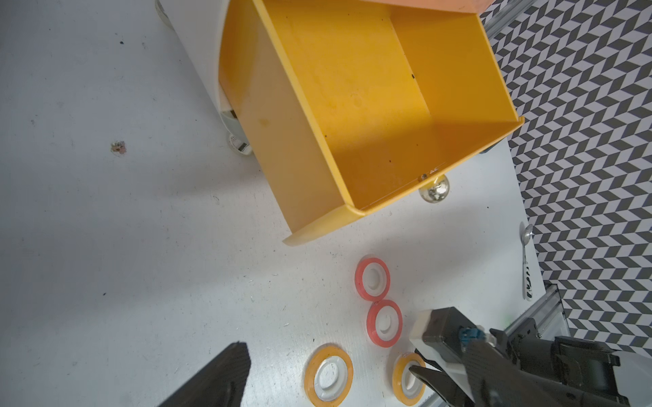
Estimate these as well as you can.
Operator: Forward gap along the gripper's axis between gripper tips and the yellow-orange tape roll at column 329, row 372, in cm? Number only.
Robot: 8.9
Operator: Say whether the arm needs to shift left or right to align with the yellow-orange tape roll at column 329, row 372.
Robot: left
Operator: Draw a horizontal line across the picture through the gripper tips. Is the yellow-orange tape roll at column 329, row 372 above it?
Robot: no
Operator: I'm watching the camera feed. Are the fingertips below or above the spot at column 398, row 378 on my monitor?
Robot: above
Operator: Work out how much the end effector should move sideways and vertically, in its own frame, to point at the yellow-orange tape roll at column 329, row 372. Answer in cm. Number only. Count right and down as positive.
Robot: [-1.1, 17.3]
